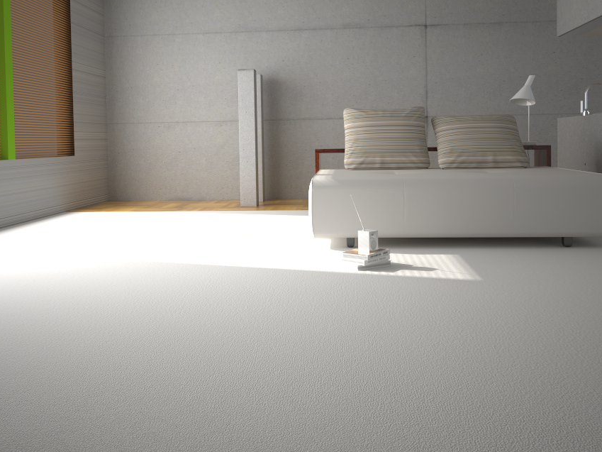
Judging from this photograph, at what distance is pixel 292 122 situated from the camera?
27.9 ft

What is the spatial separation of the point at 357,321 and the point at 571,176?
250 cm

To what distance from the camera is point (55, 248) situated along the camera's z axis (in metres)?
4.87

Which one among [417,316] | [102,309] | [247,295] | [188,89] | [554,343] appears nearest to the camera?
[554,343]

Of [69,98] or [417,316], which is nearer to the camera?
[417,316]

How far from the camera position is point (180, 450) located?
5.58ft

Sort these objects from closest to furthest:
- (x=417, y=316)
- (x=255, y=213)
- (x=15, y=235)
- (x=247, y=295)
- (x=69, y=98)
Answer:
1. (x=417, y=316)
2. (x=247, y=295)
3. (x=15, y=235)
4. (x=255, y=213)
5. (x=69, y=98)

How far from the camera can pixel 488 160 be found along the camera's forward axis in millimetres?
5608

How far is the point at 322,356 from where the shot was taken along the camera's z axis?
7.86 feet

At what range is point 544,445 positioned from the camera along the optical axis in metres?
1.71

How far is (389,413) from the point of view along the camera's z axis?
1.91m

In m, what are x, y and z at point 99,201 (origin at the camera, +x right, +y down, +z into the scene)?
(-2.75, -0.34, 8.50)

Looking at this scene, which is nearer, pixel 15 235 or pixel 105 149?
pixel 15 235

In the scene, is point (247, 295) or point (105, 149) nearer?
point (247, 295)

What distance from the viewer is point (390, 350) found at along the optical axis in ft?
8.04

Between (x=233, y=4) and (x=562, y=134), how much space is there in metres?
4.54

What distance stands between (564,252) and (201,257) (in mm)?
2521

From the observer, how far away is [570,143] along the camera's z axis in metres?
6.99

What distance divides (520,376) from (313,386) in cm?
70

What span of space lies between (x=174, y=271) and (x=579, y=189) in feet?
9.35

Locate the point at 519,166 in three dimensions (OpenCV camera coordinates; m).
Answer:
(1.94, -0.53, 5.59)

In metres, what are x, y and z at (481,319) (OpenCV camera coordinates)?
(0.80, 0.41, 2.84)

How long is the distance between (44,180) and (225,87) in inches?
110
